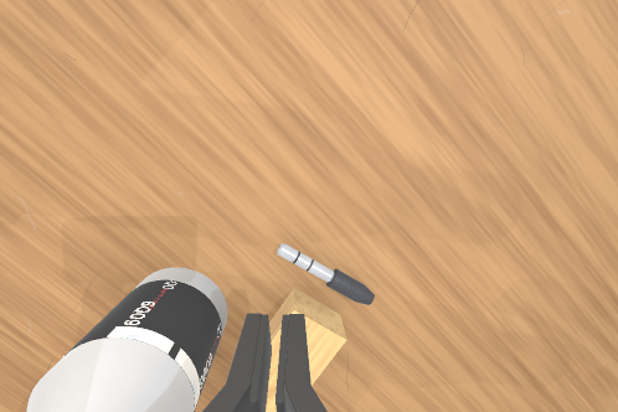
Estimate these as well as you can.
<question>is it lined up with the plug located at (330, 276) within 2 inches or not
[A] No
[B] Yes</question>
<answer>B</answer>
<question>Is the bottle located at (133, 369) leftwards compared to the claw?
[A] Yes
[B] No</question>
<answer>A</answer>
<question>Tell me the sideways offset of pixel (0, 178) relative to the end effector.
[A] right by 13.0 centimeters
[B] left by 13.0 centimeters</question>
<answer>B</answer>
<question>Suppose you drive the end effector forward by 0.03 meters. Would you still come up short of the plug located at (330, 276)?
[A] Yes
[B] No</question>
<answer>A</answer>
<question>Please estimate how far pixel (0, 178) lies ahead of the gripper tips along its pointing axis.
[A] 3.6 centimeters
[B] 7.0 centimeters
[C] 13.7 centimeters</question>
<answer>B</answer>
